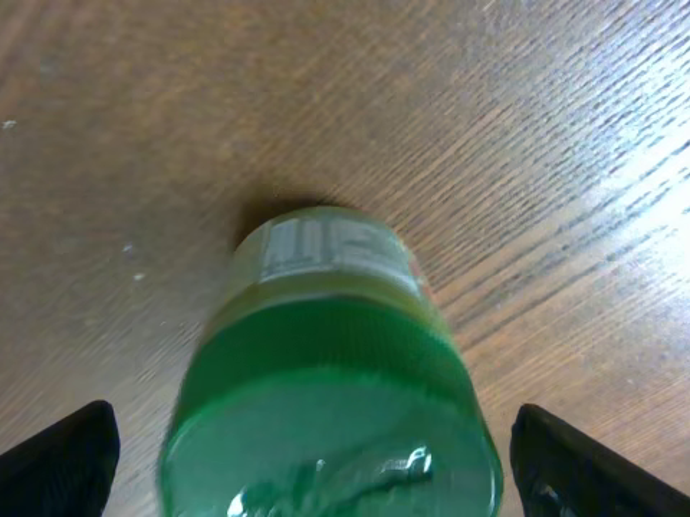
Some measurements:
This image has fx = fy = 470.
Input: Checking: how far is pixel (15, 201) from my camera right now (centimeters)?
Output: 14.3cm or so.
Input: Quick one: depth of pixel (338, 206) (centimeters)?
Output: Roughly 15.0cm.
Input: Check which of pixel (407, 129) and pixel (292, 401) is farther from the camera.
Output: Pixel (407, 129), I'd say.
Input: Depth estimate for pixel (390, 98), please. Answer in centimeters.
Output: 13.8cm from the camera.
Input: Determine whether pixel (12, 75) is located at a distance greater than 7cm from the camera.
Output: yes
